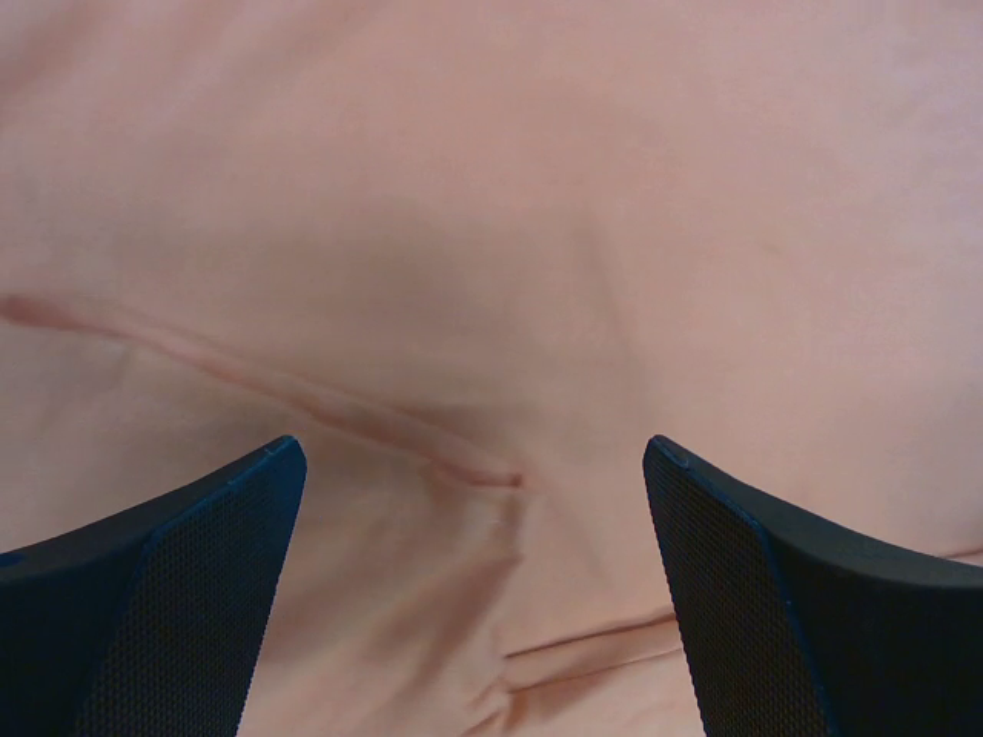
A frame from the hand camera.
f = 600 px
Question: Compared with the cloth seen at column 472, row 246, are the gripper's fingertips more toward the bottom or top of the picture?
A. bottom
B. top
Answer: A

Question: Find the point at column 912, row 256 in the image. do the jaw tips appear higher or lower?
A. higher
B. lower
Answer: B

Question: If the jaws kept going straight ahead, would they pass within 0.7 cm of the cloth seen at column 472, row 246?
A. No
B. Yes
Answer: A

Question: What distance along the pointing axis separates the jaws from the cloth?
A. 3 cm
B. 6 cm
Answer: B

